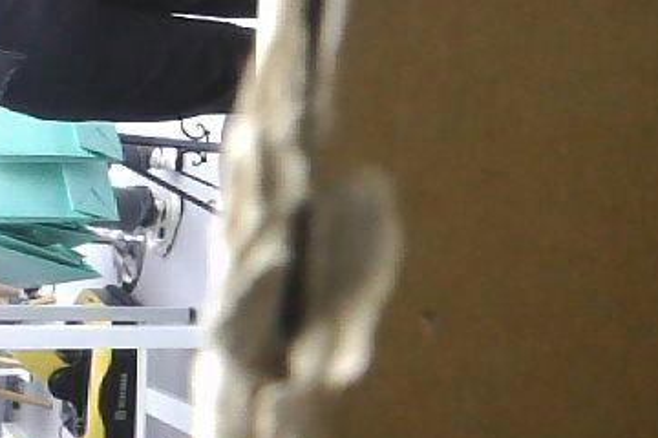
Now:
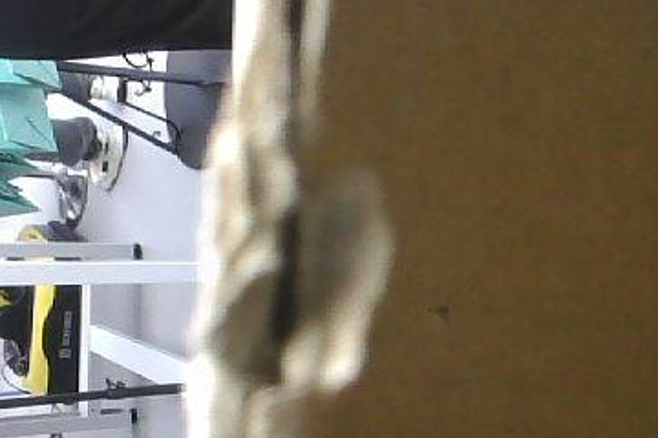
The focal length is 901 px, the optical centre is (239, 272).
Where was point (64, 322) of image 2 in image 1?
[120, 384]
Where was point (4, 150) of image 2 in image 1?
[69, 219]
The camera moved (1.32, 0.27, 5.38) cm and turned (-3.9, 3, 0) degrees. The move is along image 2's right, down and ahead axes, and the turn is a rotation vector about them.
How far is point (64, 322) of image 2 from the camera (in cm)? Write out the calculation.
Match in image 1: (120, 384)
Lens distortion: small
With the camera's turn undone = (120, 384) rotated by (3.9, -3, 0) degrees = (72, 323)
Disparity in x = 72 - 64 = 8 px, too small to triangulate
Depth ≈ 247.4 cm
